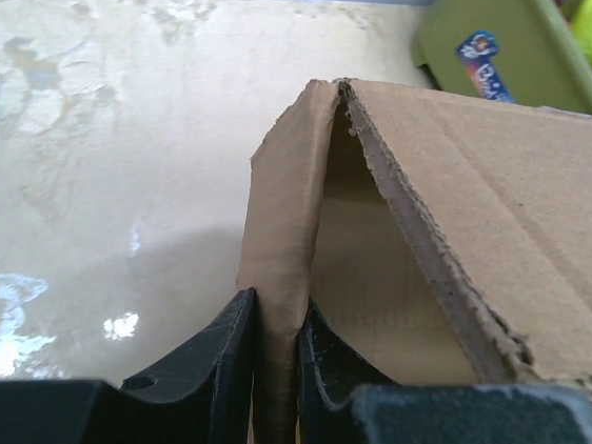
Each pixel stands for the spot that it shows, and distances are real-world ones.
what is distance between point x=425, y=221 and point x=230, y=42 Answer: The straight-line distance between point x=425, y=221 and point x=230, y=42 is 37.6 cm.
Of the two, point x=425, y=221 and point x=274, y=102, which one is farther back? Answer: In this photo, of point x=425, y=221 and point x=274, y=102, the more distant one is point x=274, y=102.
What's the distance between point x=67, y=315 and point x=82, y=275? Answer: The distance of point x=67, y=315 from point x=82, y=275 is about 3.0 cm.
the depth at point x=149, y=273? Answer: The picture puts point x=149, y=273 at a depth of 31.7 cm.
